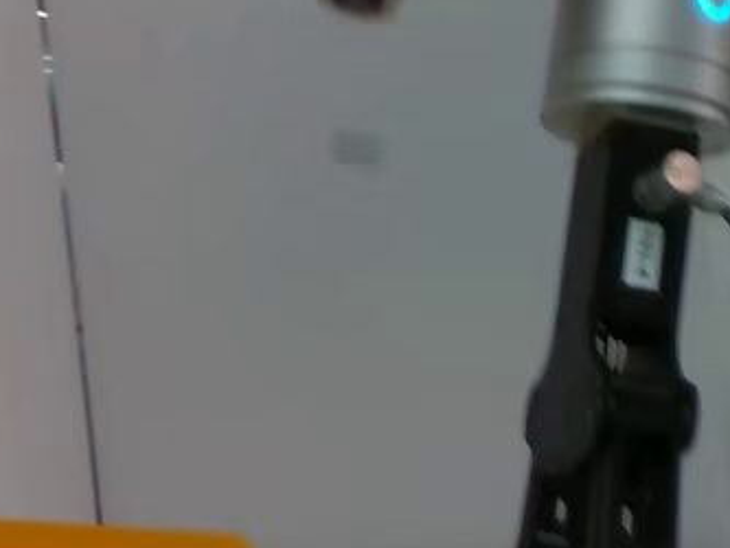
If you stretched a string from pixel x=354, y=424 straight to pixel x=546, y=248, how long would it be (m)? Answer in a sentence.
Taking depth into account, pixel x=354, y=424 and pixel x=546, y=248 are 0.159 meters apart.
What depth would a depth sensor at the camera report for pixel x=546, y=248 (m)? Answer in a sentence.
Pixel x=546, y=248 appears at a camera distance of 0.768 meters.
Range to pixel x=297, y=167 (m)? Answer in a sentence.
From where the picture was taken, pixel x=297, y=167 is about 0.811 meters away.
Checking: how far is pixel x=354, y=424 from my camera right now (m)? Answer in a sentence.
The depth of pixel x=354, y=424 is 0.809 meters.
